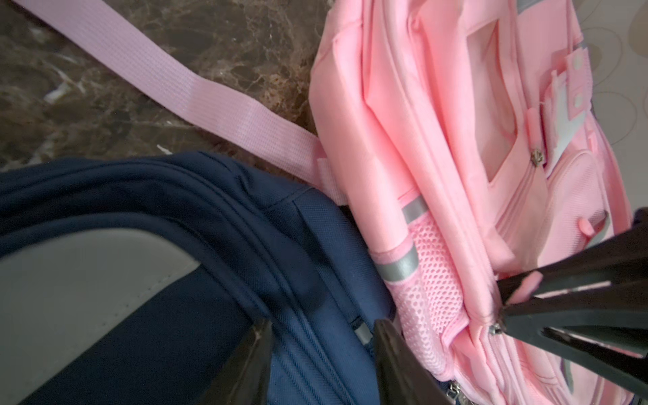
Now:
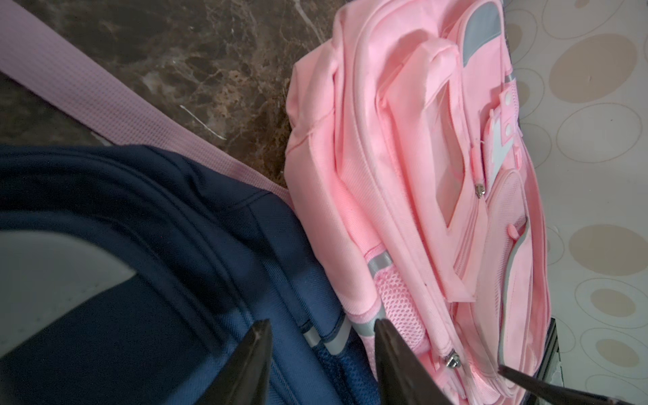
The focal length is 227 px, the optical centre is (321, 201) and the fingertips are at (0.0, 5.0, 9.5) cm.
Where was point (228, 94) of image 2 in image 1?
[270, 97]
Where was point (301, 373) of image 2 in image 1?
[354, 371]
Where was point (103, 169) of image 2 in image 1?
[168, 174]
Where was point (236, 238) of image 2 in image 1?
[284, 233]
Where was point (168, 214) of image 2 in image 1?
[223, 212]
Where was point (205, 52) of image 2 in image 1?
[248, 60]
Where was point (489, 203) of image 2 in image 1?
[552, 182]
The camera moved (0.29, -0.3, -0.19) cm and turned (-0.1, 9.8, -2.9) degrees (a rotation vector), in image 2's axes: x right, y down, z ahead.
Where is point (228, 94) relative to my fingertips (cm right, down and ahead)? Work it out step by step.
Match in image 1: (270, 97)
Lens distortion: small
Corrected for the turn = (270, 97) rotated by (0.1, -9.8, 2.9) degrees = (233, 87)
Disparity in y = 87 − 94 = -7 px, too small to triangulate
Depth ≈ 14.2 cm
Right of the camera ≈ -5.8 cm
Down from the camera ≈ -6.3 cm
From the fingertips = (right, down, depth) − fingertips = (-5.8, -6.3, 14.2) − (0.0, 5.0, 9.5) = (-5.8, -11.3, 4.7) cm
Would the fingertips close on that exact spot? no
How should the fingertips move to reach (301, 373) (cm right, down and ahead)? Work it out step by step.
Match in image 1: (354, 371)
Lens distortion: small
Corrected for the turn = (354, 371) rotated by (0.1, -9.8, 2.9) degrees = (306, 370)
Disparity in x = 306 − 301 = 5 px, too small to triangulate
Depth ≈ 12.3 cm
Right of the camera ≈ -1.1 cm
Down from the camera ≈ 8.8 cm
From the fingertips = (right, down, depth) − fingertips = (-1.1, 8.8, 12.3) − (0.0, 5.0, 9.5) = (-1.1, 3.8, 2.8) cm
Would the fingertips close on that exact spot? no
